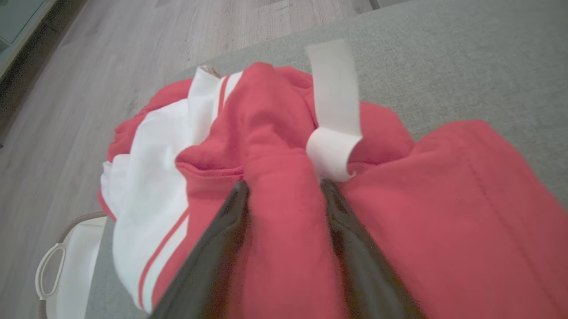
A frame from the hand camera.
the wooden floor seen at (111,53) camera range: 105.1 cm
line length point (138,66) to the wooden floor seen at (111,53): 27.1 cm
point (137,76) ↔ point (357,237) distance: 114.5 cm
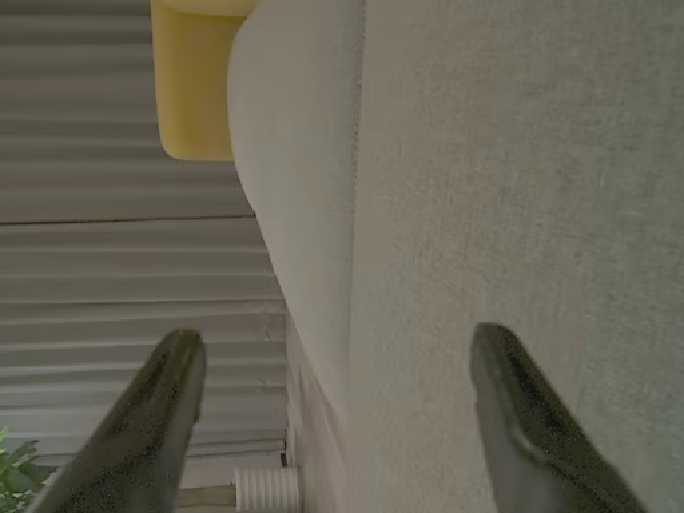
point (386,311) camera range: 32.0 cm
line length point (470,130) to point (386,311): 12.3 cm
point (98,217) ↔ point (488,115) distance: 372.8 cm
